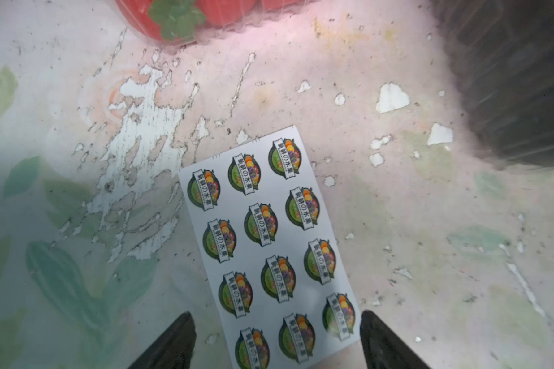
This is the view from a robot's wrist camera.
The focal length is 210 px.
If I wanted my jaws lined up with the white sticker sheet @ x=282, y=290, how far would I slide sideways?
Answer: 0.3 centimeters right
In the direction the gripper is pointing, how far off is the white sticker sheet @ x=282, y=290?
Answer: 1.7 centimeters
